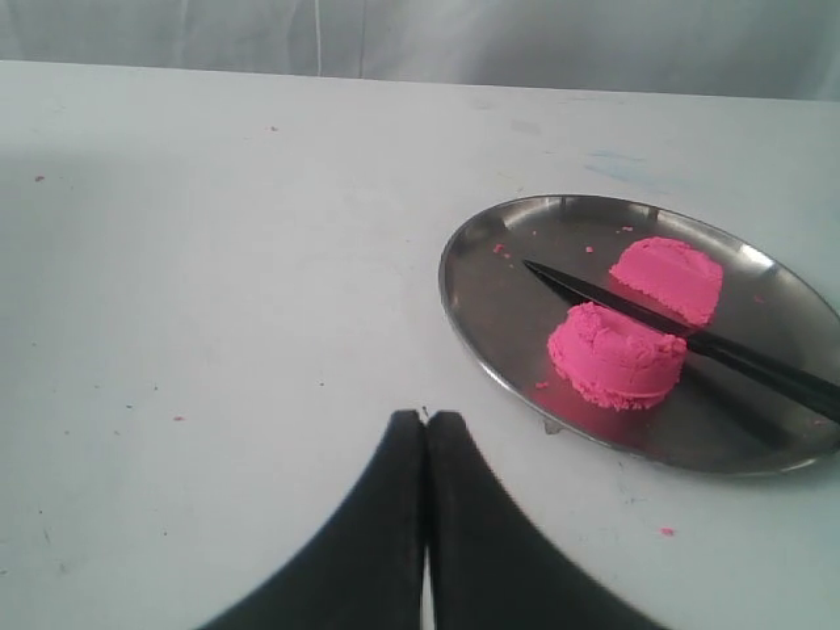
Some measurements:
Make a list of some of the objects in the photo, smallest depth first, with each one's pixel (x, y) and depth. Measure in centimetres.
- pink play dough piece: [613, 360], 34.2 cm
- black knife: [819, 395], 34.6 cm
- dark gray plate: [715, 419], 35.5 cm
- pink play dough piece: [680, 277], 41.6 cm

